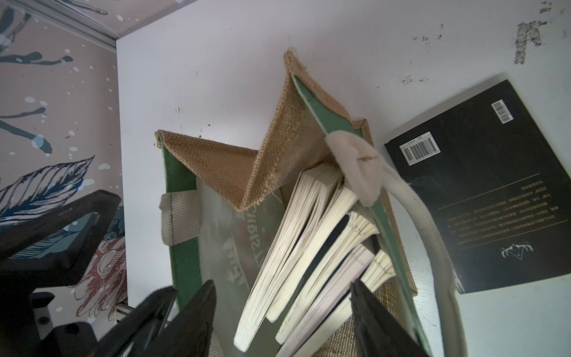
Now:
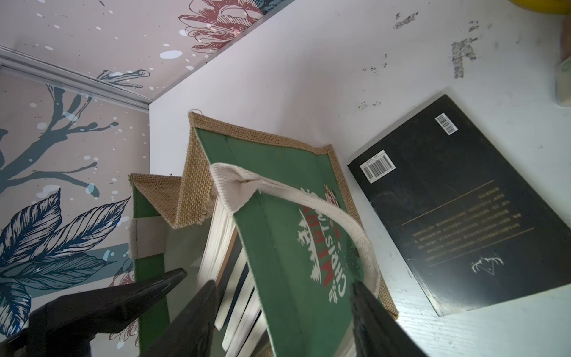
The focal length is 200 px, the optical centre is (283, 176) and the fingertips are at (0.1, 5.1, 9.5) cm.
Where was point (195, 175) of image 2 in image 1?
[272, 142]
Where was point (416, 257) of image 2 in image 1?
[447, 241]
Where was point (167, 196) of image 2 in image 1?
[205, 166]
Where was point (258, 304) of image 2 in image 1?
[334, 298]
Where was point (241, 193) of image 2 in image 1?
[365, 175]
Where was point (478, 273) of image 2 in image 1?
[506, 258]
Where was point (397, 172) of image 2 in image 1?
[440, 157]
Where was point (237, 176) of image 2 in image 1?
[358, 151]
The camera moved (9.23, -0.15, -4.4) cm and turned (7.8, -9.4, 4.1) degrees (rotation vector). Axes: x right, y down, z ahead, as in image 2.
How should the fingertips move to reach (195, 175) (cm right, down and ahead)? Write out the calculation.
In image 1: (272, 142)
Lens distortion: small
Corrected for the turn = (272, 142) rotated by (-7.8, 9.4, -4.1) degrees = (303, 169)
Shift in x = 303 - 195 = 108 px
Pixels from centre = 303 - 283 = 20 px
Depth = (focal length * move right - pixels from centre * move ahead) / shift = (200 * 9.23 - 20 * (-4.4)) / 108 = (1846 - (-88)) / 108 = 1934 / 108 = 17.9 cm
Right of the camera = (x - centre x) * depth / focal length = (195 - 283) * 17.9 / 200 = -7.9 cm
Down from the camera = (y - centre y) * depth / focal length = (175 - 176) * 17.9 / 200 = -0.1 cm
Offset = (right, down, depth) - fingertips = (-7.9, -0.1, 17.9) - (0.1, 5.1, 9.5) = (-8.0, -5.2, 8.4) cm
Between the fingers? no
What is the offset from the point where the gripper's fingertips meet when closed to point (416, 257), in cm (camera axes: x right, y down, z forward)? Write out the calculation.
In image 1: (447, 241)
Lens distortion: small
Corrected for the turn = (447, 241) rotated by (-7.8, 9.4, -4.1) degrees = (531, 271)
Shift in x = 531 - 416 = 115 px
Pixels from centre = 531 - 283 = 248 px
Depth = (focal length * move right - pixels from centre * move ahead) / shift = (200 * 9.23 - 248 * (-4.4)) / 115 = (1846 - (-1091.2)) / 115 = 2937.2 / 115 = 25.5 cm
Right of the camera ≈ 17.0 cm
Down from the camera ≈ 9.7 cm
Offset = (right, down, depth) - fingertips = (17.0, 9.7, 25.5) - (0.1, 5.1, 9.5) = (16.9, 4.6, 16.0) cm
Between the fingers? no
